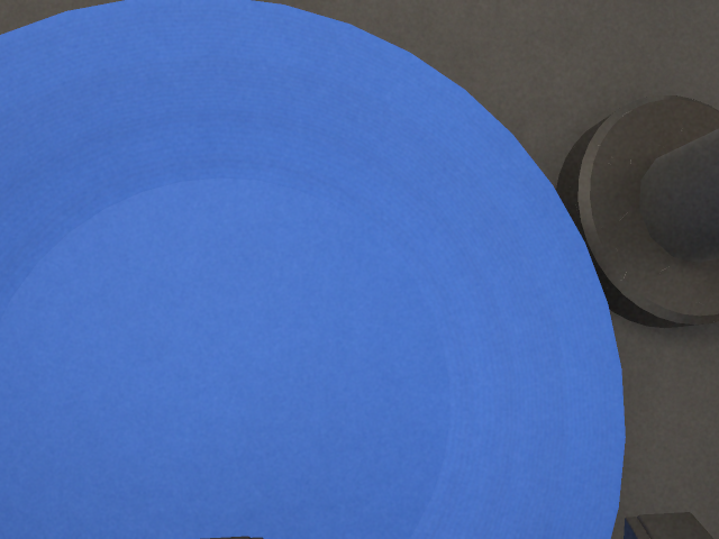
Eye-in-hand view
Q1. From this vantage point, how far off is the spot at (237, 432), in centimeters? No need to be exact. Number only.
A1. 22

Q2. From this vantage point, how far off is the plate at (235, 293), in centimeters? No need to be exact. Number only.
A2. 22

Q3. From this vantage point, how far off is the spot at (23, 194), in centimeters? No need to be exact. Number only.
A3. 21

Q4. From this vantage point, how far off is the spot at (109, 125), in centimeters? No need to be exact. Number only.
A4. 22

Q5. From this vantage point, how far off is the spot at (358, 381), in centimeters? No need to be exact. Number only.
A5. 23

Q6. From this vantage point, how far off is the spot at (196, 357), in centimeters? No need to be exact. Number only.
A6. 22

